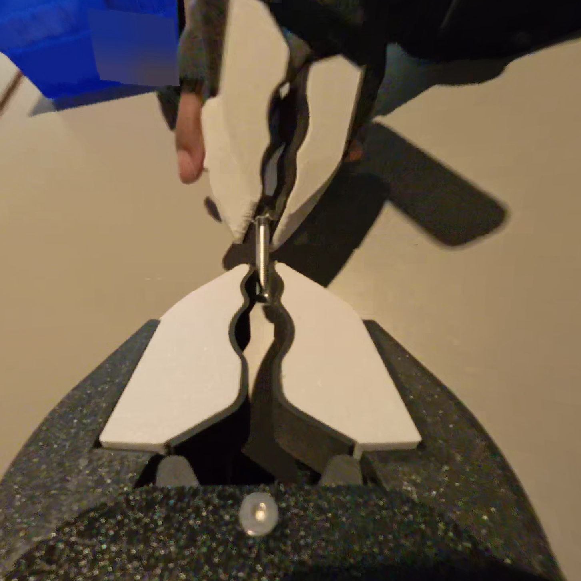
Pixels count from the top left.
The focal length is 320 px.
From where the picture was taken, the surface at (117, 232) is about 0.235 metres away.
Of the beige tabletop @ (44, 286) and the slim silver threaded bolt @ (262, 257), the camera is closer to the slim silver threaded bolt.
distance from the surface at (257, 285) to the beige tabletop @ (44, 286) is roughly 0.187 metres
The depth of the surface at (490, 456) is 0.066 metres.
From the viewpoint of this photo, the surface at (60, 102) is 0.343 metres away.
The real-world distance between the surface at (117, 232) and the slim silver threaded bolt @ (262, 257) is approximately 0.158 metres.
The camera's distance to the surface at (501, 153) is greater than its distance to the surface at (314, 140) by 0.074 metres.
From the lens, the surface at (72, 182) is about 0.271 metres away.
